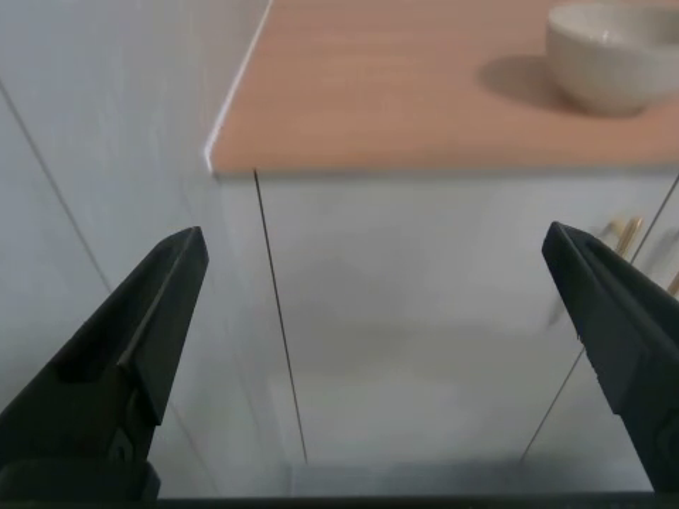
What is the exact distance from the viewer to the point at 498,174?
0.400m

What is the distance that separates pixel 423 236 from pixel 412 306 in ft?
0.354

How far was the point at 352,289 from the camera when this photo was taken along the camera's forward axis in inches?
19.59

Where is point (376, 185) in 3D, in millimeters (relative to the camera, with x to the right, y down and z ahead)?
(33, -60, 405)

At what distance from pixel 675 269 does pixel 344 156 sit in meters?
0.394

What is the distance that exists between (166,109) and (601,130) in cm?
34.9

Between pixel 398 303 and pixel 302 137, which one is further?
pixel 398 303

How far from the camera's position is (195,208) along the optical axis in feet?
1.113

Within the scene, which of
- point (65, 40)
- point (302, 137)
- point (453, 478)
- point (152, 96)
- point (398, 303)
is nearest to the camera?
point (65, 40)

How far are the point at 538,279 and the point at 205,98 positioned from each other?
37.8 cm

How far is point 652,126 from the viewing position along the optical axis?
0.396m

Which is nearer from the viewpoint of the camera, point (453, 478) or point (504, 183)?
point (504, 183)

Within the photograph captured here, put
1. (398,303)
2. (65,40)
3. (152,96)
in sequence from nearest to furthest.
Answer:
1. (65,40)
2. (152,96)
3. (398,303)

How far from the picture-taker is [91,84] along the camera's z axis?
0.647 ft

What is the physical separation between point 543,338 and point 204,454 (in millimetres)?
429

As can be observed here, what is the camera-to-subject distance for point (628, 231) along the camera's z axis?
1.465ft

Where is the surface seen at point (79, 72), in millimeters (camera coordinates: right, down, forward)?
(-107, -75, 189)

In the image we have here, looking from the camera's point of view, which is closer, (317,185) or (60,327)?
(60,327)

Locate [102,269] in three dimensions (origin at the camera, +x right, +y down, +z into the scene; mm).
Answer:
(-109, 7, 211)

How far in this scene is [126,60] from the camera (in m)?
0.227

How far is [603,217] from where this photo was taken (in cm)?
43.6

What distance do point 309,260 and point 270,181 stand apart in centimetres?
10.1

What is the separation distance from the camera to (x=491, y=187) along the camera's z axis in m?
0.408
